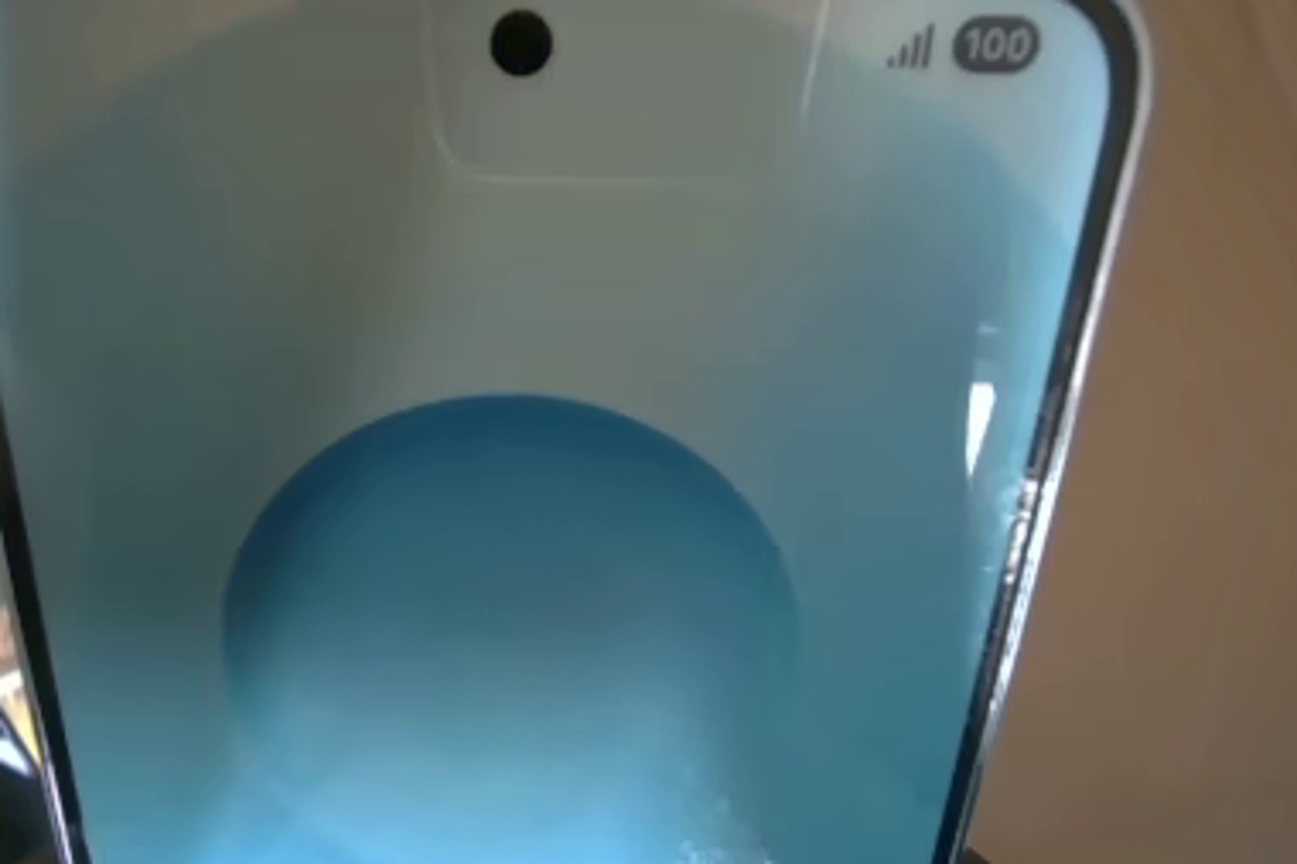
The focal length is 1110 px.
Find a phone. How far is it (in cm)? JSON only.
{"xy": [527, 261], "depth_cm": 6.7}
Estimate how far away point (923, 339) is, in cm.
6.9
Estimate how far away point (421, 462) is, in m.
0.073
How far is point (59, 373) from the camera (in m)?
0.070
